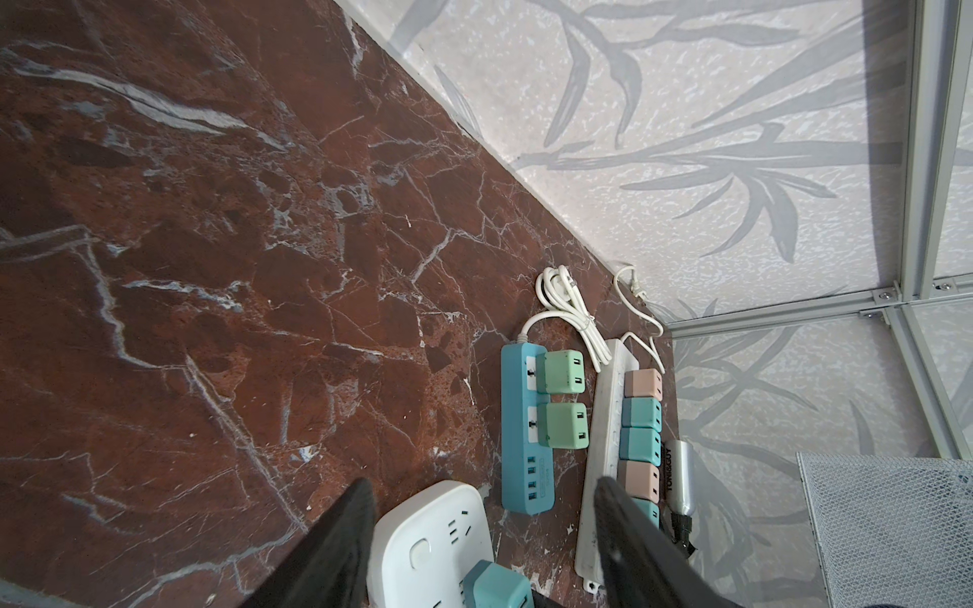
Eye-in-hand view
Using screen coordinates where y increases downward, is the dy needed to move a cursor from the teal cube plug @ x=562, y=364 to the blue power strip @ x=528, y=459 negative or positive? positive
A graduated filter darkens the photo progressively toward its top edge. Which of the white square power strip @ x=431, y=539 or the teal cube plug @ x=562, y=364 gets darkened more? the teal cube plug
